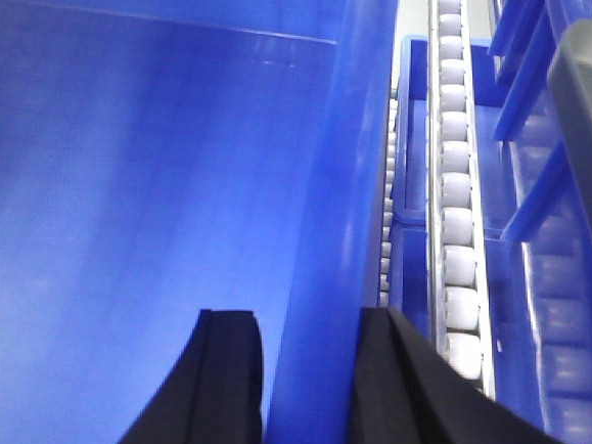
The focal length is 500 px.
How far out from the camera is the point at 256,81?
1.105 feet

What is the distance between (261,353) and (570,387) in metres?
0.29

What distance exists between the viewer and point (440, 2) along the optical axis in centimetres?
56.7

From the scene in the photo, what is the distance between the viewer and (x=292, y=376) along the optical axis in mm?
98

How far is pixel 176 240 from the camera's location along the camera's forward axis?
0.29 m

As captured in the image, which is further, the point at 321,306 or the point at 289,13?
the point at 289,13

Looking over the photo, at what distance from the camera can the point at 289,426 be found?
90 mm

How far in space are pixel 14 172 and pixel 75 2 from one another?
0.468 ft

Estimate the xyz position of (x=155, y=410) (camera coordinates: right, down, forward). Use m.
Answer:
(-0.022, 0.030, 0.082)

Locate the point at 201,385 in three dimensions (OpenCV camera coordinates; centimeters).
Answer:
(-1.6, 2.8, 8.9)

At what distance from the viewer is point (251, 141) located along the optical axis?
1.043 ft

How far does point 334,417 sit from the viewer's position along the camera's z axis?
0.293 ft

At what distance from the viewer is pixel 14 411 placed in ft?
0.83

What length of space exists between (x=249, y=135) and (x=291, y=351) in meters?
0.23

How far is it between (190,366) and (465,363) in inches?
12.09

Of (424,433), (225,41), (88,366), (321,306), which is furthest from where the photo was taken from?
(225,41)

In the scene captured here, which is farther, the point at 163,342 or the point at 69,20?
the point at 69,20

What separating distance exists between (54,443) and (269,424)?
201mm

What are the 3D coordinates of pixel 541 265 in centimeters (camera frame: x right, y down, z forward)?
(17.2, 3.0, 36.0)

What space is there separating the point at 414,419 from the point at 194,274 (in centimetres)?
21.0

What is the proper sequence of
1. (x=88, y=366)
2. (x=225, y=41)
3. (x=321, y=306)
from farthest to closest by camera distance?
1. (x=225, y=41)
2. (x=88, y=366)
3. (x=321, y=306)

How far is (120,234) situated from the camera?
294mm
